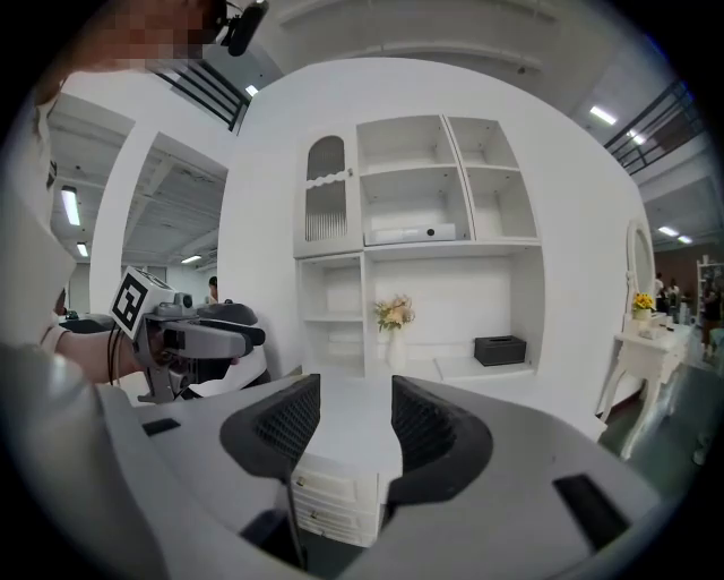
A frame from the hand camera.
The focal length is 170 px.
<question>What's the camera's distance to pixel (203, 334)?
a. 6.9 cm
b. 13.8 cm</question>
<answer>b</answer>
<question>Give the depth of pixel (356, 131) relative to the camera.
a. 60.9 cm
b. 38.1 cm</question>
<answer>a</answer>
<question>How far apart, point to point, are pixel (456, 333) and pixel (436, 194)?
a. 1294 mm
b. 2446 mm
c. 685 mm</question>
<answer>c</answer>
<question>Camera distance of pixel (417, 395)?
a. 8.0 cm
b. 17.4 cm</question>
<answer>a</answer>
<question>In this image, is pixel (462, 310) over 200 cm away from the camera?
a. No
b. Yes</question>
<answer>a</answer>
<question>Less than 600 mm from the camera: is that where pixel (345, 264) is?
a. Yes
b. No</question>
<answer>b</answer>
